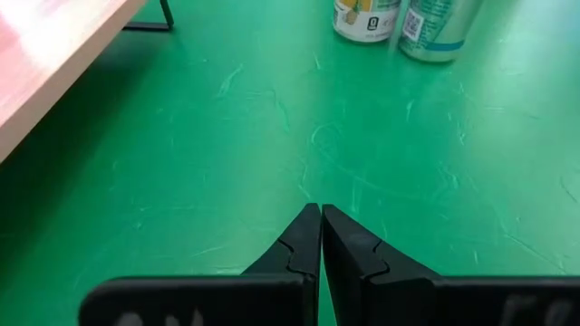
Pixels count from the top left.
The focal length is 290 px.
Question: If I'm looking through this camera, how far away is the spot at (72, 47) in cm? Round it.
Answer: 18 cm

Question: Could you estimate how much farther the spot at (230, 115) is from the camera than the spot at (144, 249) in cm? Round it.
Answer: 6 cm

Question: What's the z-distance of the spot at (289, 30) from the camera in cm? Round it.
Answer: 28 cm

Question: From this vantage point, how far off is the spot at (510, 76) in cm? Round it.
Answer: 24 cm

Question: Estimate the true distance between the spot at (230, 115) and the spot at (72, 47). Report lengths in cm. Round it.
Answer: 10 cm

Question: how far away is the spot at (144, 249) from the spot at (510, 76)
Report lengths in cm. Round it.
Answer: 30 cm

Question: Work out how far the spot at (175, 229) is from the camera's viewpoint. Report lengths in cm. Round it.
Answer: 16 cm

